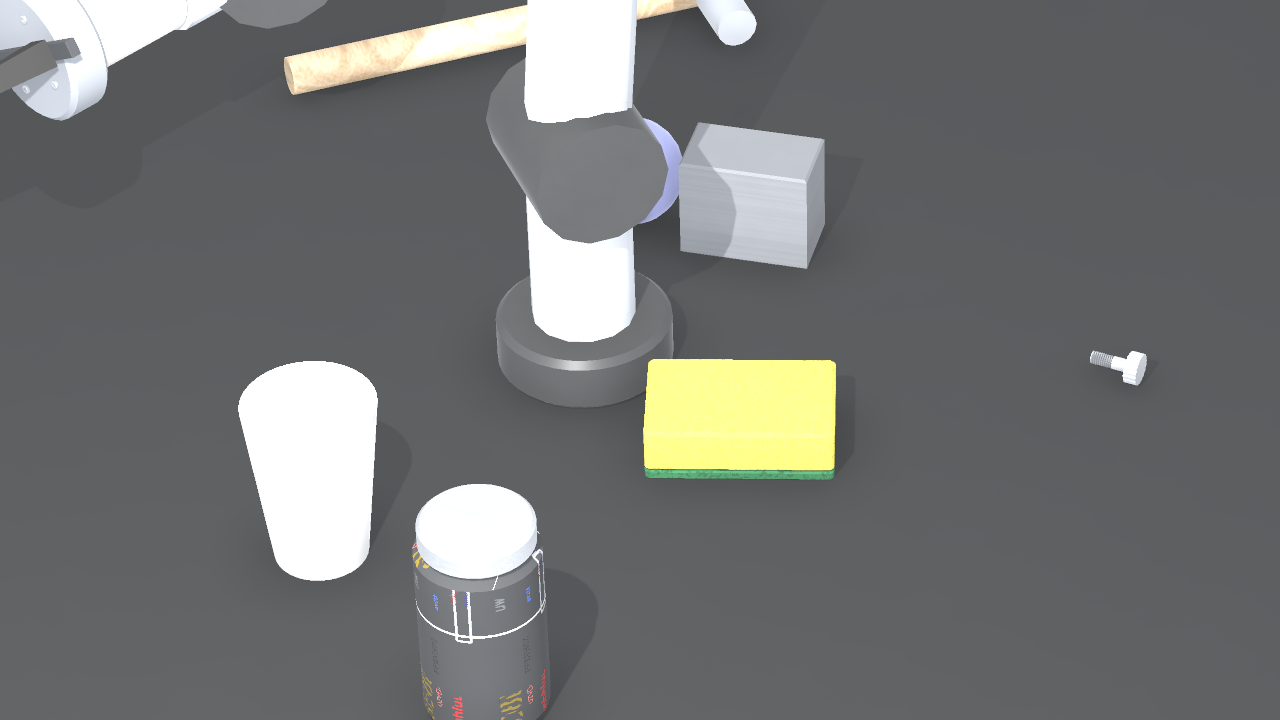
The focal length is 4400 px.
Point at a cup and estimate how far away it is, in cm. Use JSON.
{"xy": [313, 464], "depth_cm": 240.5}
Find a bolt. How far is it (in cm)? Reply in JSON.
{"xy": [1127, 365], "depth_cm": 257.7}
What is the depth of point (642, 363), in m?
2.576
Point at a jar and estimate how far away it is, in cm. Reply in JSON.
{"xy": [481, 606], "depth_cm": 229.9}
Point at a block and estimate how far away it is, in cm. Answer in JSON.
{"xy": [752, 195], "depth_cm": 266.0}
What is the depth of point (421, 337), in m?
2.643
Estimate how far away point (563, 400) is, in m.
2.579
